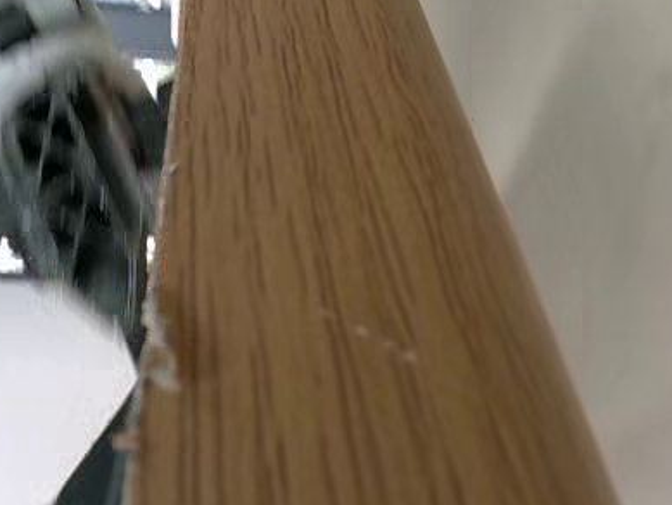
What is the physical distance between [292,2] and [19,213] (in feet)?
0.42

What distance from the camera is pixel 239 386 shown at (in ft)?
0.19

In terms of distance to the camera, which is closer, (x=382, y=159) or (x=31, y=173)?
(x=382, y=159)

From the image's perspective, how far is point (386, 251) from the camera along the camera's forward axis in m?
0.07

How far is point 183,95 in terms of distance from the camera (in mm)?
81

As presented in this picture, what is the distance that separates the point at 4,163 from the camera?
0.620ft

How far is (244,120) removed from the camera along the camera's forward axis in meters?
0.08

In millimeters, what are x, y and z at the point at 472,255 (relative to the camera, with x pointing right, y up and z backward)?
(14, 0, -71)

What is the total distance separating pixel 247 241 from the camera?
0.07 m

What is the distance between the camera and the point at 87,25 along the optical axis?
237 mm

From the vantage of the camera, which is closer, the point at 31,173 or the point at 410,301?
the point at 410,301

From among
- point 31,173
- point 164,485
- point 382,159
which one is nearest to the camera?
point 164,485

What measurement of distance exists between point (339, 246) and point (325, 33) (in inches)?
1.43

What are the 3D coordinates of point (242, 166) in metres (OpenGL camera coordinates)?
(-0.010, 0.009, -0.074)

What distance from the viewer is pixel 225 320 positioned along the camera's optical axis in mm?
62

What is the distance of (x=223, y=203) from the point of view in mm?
70

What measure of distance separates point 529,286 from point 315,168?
0.03 metres

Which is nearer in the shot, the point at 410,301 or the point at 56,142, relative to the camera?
the point at 410,301

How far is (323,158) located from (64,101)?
14.5cm

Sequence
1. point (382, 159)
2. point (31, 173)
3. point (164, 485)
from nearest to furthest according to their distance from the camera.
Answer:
point (164, 485) < point (382, 159) < point (31, 173)

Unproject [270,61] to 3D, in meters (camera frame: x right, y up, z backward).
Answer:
(-0.008, 0.023, -0.086)

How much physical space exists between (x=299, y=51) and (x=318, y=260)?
34 mm
